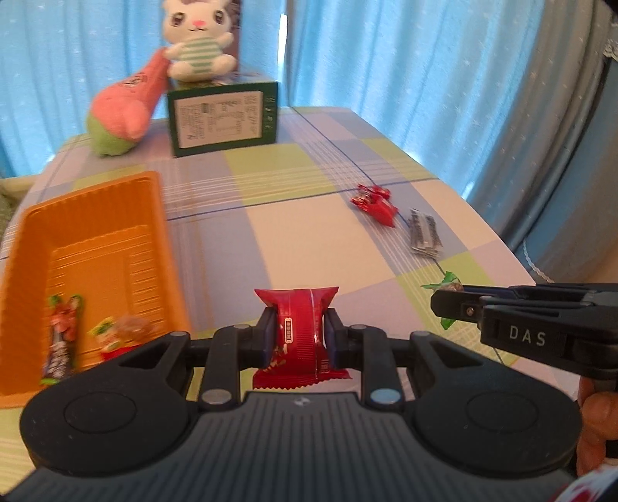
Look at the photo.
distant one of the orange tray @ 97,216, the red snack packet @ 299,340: the orange tray
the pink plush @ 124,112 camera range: 423 mm
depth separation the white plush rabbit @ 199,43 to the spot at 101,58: 172 mm
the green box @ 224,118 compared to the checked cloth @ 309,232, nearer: the checked cloth
